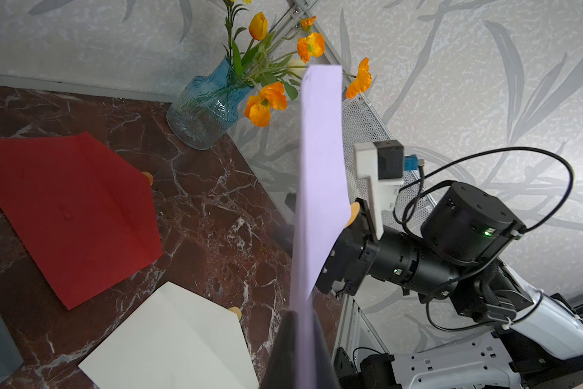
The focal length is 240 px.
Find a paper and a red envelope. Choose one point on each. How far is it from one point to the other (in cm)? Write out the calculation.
Paper: pixel (174, 354), depth ≈ 33.2 cm
Red envelope: pixel (76, 202), depth ≈ 33.3 cm
Offset in the image plane ≈ 23.9 cm
Depth offset = 33.3 − 33.2 = 0.1 cm
Total distance = √(offset in the image plane² + depth offset²) = √(23.9² + 0.1²) = 23.9 cm
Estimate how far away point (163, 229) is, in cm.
41.6
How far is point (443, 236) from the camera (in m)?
0.24
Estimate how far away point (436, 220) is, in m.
0.25
